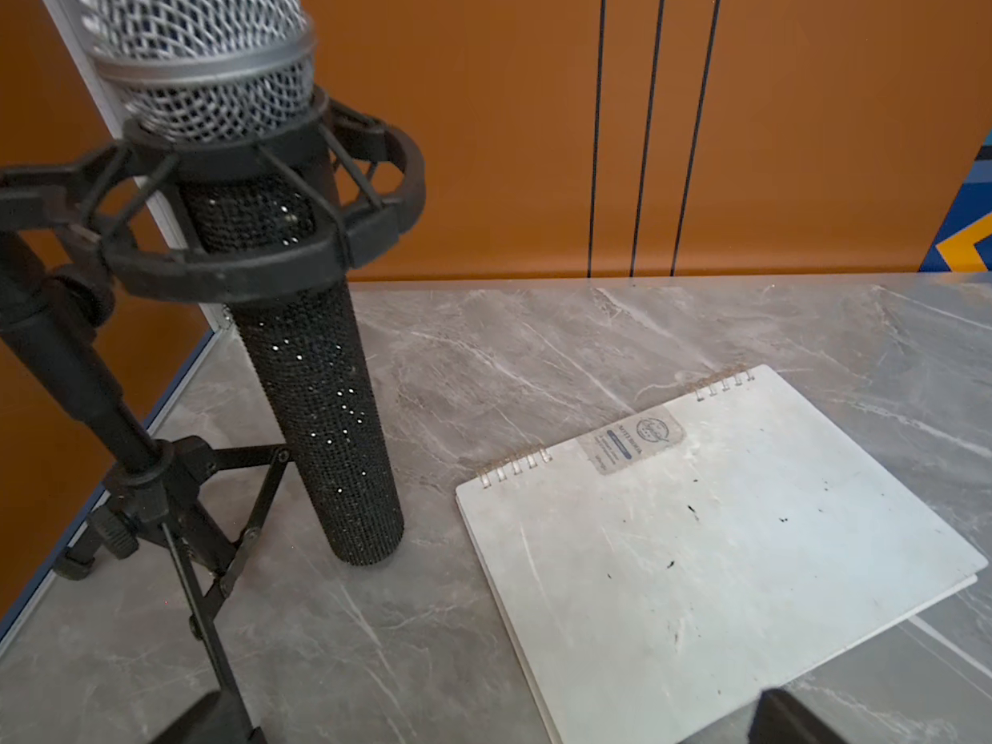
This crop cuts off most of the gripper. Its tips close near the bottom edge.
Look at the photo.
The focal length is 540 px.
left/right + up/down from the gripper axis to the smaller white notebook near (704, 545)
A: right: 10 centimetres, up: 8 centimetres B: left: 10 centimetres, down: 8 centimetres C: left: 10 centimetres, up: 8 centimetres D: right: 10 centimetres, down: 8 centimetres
D
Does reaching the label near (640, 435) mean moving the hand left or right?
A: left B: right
B
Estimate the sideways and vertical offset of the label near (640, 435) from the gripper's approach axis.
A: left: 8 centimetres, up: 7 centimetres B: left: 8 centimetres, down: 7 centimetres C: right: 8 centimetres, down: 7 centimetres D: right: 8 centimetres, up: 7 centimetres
C
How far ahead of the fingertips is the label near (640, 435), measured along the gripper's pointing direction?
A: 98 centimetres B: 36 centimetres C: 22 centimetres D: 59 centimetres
C
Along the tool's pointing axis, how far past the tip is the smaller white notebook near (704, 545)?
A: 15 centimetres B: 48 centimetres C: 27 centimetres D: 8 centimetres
A
